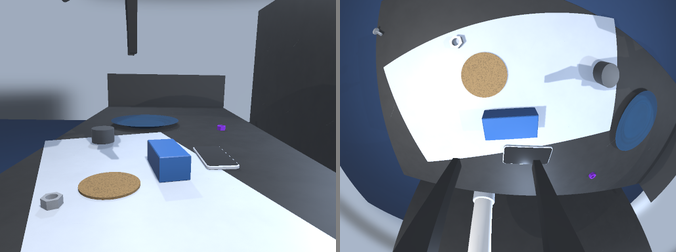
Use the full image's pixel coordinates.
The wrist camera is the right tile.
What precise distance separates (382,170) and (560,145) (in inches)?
103.11

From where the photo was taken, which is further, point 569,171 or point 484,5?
point 569,171

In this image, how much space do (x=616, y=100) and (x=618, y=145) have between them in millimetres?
173

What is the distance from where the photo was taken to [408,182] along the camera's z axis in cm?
168.8

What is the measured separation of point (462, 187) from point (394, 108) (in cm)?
37.1

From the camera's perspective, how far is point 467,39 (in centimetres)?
24.5

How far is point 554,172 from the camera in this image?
0.452m

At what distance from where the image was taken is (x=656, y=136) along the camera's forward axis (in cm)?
40.2

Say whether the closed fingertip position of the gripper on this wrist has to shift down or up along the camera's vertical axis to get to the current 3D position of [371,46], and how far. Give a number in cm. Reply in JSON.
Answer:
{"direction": "up", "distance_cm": 80.8}

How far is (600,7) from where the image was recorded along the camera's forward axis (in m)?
0.666

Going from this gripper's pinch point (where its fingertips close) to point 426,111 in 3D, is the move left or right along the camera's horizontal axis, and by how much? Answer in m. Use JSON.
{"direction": "left", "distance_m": 0.204}

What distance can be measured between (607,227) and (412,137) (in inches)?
41.67

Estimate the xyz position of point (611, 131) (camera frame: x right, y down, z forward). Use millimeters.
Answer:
(341, 18, 373)

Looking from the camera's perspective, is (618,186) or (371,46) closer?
(618,186)

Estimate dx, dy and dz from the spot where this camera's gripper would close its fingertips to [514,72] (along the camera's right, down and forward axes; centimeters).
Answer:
(2.5, -15.0, 16.3)

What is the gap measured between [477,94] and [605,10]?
130.4 cm

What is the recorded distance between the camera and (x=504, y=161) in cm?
40.3

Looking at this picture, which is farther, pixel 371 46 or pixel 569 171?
pixel 371 46

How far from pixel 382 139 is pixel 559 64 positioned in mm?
1999

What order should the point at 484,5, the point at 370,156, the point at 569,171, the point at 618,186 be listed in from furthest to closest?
the point at 370,156 > the point at 618,186 > the point at 569,171 > the point at 484,5

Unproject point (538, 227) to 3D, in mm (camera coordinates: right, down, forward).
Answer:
(149, 495, 541)

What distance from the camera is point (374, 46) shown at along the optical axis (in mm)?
737

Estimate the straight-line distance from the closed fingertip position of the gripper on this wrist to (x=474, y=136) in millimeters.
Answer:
257

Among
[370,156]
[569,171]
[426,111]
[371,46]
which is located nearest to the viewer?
[426,111]

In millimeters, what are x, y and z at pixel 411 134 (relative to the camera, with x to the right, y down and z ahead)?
(-298, 28, 362)

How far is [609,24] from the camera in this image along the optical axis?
213mm

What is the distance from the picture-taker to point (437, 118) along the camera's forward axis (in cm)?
33.6
